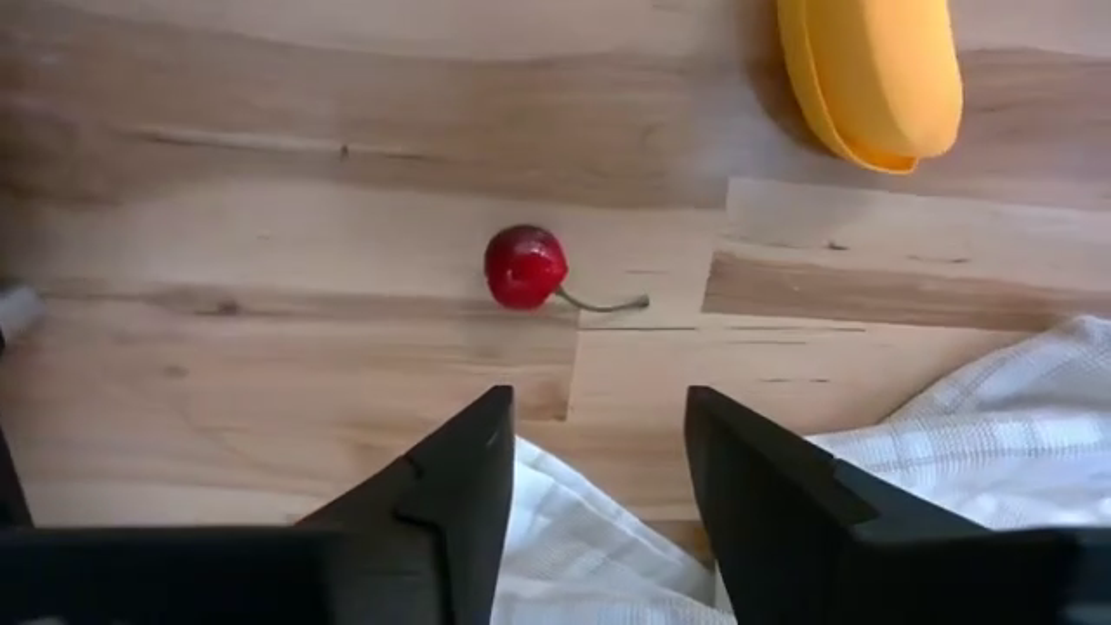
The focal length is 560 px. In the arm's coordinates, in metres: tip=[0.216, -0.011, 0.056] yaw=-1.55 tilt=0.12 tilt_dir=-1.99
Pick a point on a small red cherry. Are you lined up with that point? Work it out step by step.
Small red cherry: pixel (526, 269)
Going straight down, the gripper lands at: (566, 286)
Offset right in the picture ≈ -0.013 m
Offset up in the picture ≈ 0.010 m
Picture right, in the arm's axes = (cos(yaw), sin(yaw)) = (cos(-1.55), sin(-1.55)) = (0.021, -1.000)
Picture up, in the arm's axes = (-sin(yaw), cos(yaw)) = (1.000, 0.021)
Move = offset right × picture right + offset up × picture up = -0.013 × (0.021, -1.000) + 0.010 × (1.000, 0.021) = (0.010, 0.013) m
Target = tip + move = (0.216, -0.011) + (0.010, 0.013) = (0.226, 0.002) m
Length of the move = √(0.010² + 0.013²) = 0.016 m
Lined up (within 0.02 m)? 0.016 < 0.02, so yes
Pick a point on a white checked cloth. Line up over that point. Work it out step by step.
White checked cloth: pixel (972, 417)
Going straight down, the gripper lands at: (566, 286)
Offset right in the picture ≈ 0.132 m
Offset up in the picture ≈ -0.043 m
Picture right, in the arm's axes = (cos(yaw), sin(yaw)) = (cos(-1.55), sin(-1.55)) = (0.021, -1.000)
Picture up, in the arm's axes = (-sin(yaw), cos(yaw)) = (1.000, 0.021)
Move = offset right × picture right + offset up × picture up = 0.132 × (0.021, -1.000) + (-0.043) × (1.000, 0.021) = (-0.040, -0.133) m
Target = tip + move = (0.216, -0.011) + (-0.040, -0.133) = (0.176, -0.144) m
Length of the move = √((-0.040)² + (-0.133)²) = 0.139 m
Lined up already (within 0.02 m)? 0.139 ≥ 0.02, so no
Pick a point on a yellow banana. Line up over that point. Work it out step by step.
Yellow banana: pixel (872, 78)
Going straight down, the gripper lands at: (566, 286)
Offset right in the picture ≈ 0.069 m
Offset up in the picture ≈ 0.061 m
Picture right, in the arm's axes = (cos(yaw), sin(yaw)) = (cos(-1.55), sin(-1.55)) = (0.021, -1.000)
Picture up, in the arm's axes = (-sin(yaw), cos(yaw)) = (1.000, 0.021)
Move = offset right × picture right + offset up × picture up = 0.069 × (0.021, -1.000) + 0.061 × (1.000, 0.021) = (0.062, -0.068) m
Target = tip + move = (0.216, -0.011) + (0.062, -0.068) = (0.278, -0.079) m
Length of the move = √(0.062² + (-0.068)²) = 0.092 m
Lined up already (within 0.02 m)? 0.092 ≥ 0.02, so no
